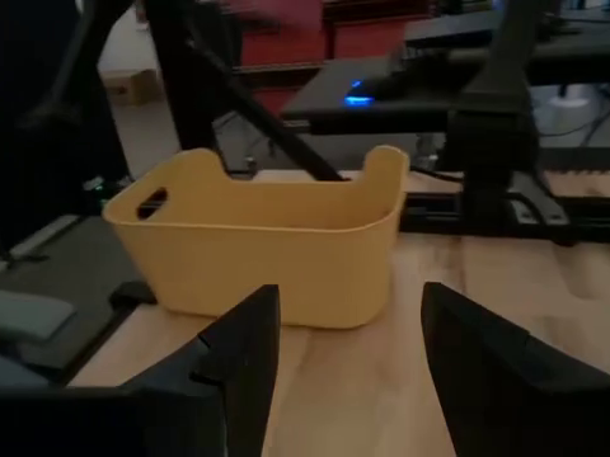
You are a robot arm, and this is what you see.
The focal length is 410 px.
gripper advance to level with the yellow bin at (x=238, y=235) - 0.21 meters.
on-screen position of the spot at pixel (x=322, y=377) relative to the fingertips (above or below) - Below.
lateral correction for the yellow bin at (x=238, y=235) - Left.
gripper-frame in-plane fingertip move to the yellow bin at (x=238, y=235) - Left 0.06 meters, down 0.06 meters.
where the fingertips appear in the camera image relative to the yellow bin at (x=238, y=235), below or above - Below.
